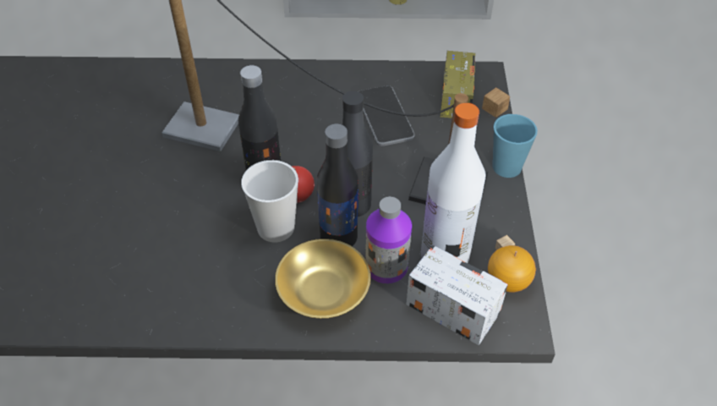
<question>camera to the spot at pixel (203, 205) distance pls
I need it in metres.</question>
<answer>1.23 meters</answer>
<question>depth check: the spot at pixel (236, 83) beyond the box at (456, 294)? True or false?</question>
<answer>true</answer>
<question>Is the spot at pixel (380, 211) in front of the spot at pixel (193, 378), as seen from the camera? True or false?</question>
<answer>true</answer>
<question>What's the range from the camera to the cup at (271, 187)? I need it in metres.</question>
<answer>1.18 meters</answer>
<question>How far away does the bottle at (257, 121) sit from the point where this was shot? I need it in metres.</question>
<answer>1.14 meters</answer>
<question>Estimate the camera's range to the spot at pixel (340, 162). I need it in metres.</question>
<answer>1.04 meters</answer>
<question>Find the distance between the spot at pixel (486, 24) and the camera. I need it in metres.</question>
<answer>2.56 meters</answer>
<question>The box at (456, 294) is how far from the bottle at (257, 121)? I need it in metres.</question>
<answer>0.40 meters</answer>
